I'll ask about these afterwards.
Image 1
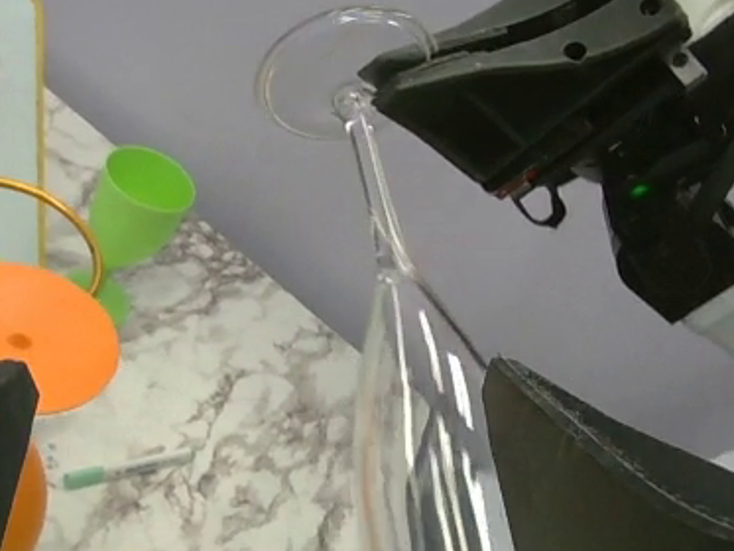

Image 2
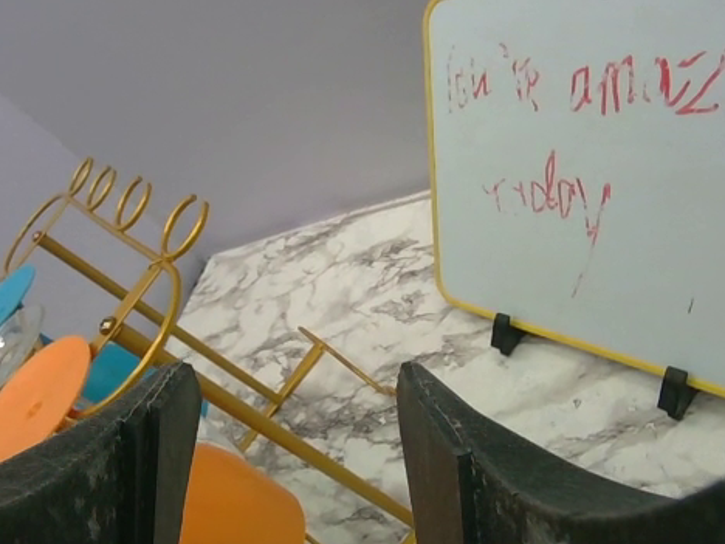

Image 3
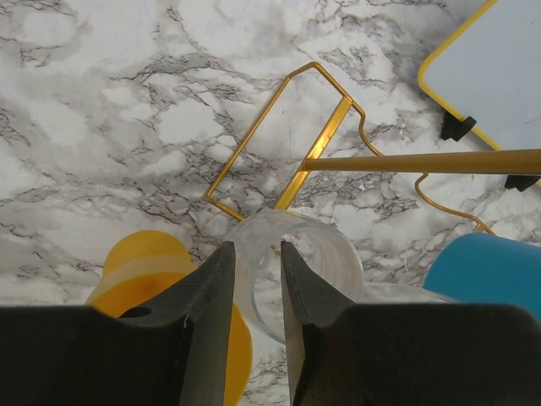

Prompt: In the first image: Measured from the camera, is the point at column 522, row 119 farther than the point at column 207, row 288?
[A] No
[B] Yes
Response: [A]

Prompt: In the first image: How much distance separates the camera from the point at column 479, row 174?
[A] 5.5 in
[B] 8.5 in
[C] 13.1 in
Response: [C]

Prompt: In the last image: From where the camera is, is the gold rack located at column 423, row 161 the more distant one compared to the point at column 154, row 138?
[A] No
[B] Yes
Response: [A]

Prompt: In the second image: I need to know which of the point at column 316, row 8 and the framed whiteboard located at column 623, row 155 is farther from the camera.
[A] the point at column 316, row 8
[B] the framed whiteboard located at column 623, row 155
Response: [A]

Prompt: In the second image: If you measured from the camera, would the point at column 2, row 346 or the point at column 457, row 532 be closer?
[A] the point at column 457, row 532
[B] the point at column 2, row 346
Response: [A]

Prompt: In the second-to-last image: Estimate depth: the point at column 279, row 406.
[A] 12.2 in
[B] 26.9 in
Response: [B]

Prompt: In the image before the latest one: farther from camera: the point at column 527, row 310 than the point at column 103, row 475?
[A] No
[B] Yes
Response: [B]

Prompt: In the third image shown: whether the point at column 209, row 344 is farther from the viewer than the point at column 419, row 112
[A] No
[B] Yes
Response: [A]

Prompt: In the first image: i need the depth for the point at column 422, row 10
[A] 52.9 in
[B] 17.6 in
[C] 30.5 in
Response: [C]

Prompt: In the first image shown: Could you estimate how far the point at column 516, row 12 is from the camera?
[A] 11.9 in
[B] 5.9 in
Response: [A]

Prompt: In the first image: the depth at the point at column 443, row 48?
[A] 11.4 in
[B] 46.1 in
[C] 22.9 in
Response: [A]

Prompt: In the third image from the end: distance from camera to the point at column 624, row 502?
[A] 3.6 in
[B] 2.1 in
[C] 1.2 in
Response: [A]

